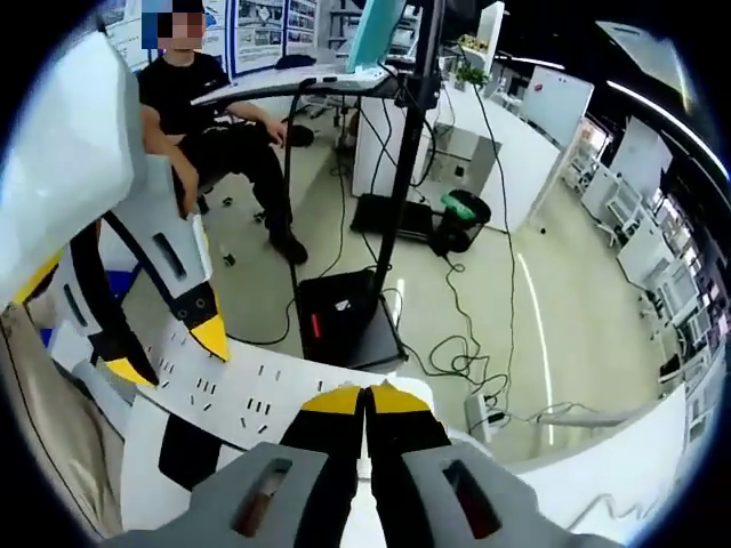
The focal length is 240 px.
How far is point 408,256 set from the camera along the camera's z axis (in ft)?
4.223

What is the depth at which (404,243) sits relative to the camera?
1.348 metres

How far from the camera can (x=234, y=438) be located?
108mm

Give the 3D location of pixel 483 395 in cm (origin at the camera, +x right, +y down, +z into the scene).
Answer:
(48.2, 48.0, 80.7)

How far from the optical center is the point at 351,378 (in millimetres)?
149

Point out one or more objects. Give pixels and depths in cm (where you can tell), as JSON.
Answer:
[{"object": "seated person", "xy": [217, 126]}, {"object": "black box", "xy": [343, 321], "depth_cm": 93.8}, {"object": "strip", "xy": [258, 393], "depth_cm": 13.1}]

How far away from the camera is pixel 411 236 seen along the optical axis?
1.342 meters

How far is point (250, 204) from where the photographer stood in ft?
4.549

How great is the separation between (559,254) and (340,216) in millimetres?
1778

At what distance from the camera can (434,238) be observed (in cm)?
132.9

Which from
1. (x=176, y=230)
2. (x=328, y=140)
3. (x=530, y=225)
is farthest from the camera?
(x=328, y=140)

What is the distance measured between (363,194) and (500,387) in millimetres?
1378

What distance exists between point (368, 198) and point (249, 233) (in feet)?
2.538

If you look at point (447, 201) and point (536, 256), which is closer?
point (447, 201)

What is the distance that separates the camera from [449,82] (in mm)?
1692

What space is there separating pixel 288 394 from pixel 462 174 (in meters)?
1.875

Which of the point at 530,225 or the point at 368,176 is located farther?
the point at 530,225

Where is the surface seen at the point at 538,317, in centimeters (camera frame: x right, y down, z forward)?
(100.1, 23.4, 111.3)
